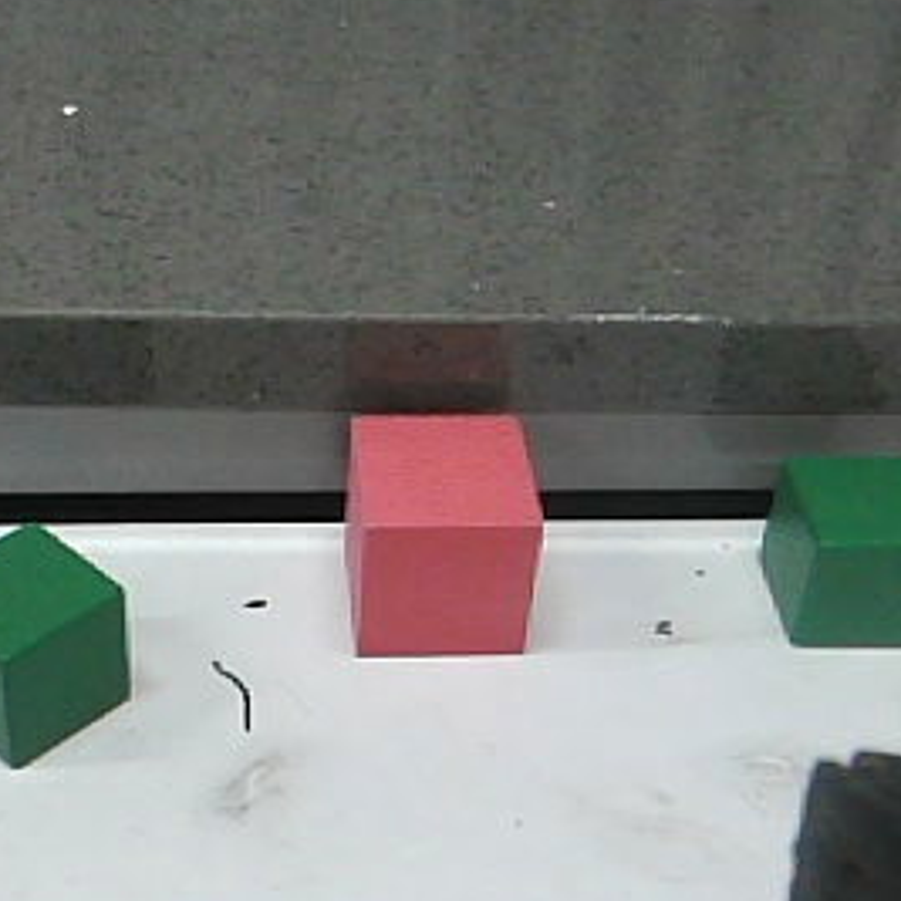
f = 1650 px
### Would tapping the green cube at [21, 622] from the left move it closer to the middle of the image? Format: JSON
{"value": "yes"}

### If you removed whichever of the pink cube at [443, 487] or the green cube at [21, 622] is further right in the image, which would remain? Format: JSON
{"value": "the green cube"}

